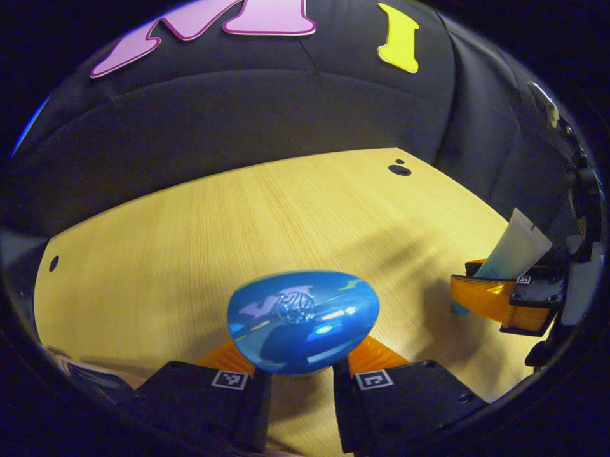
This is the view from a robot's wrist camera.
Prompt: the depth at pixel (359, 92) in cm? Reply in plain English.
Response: Pixel (359, 92) is at a depth of 31.7 cm.

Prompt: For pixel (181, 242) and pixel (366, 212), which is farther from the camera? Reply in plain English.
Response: Of pixel (181, 242) and pixel (366, 212), the one farther from the camera is pixel (366, 212).

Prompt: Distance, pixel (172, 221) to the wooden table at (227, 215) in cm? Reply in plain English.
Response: From pixel (172, 221) to the wooden table at (227, 215) it is 10.5 cm.

